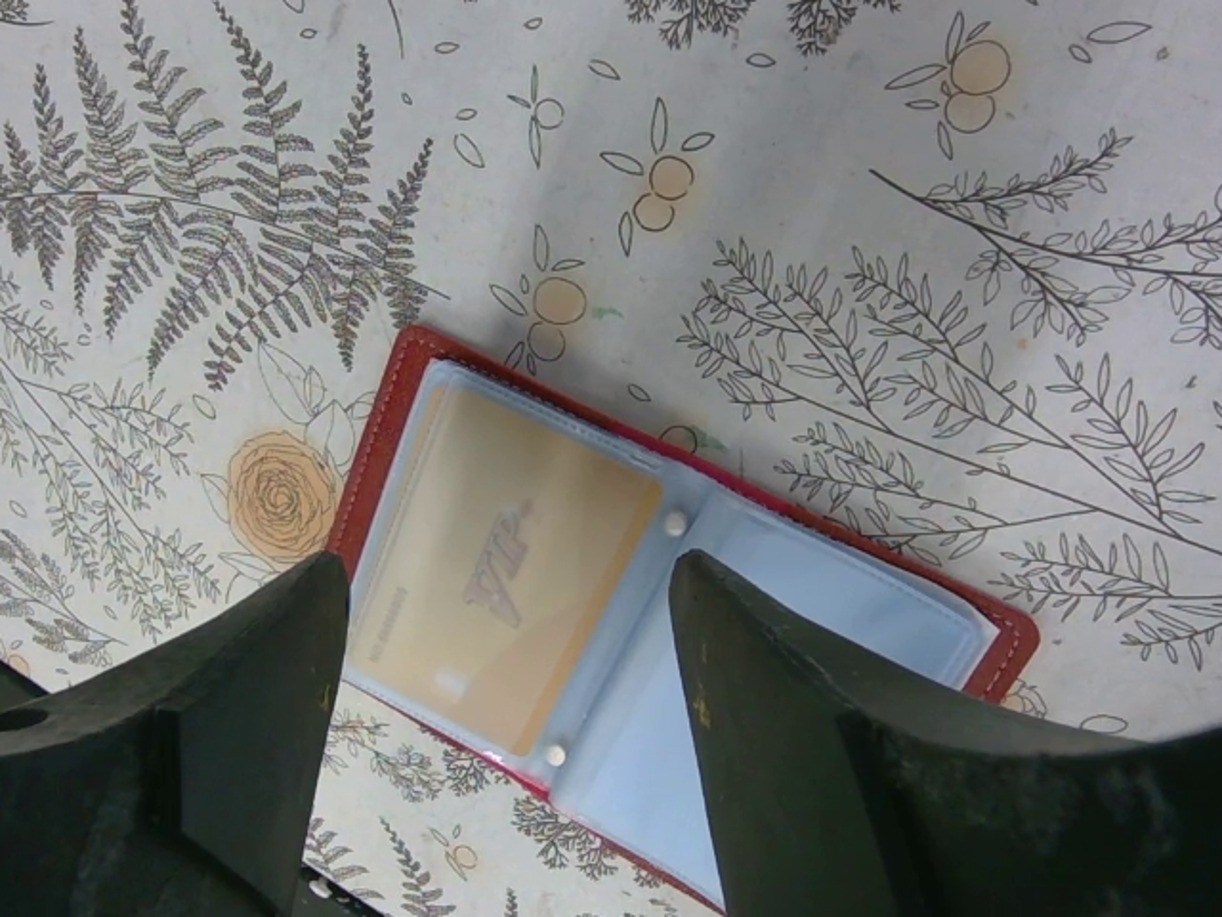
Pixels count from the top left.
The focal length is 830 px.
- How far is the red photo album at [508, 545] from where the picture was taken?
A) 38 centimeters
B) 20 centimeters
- B
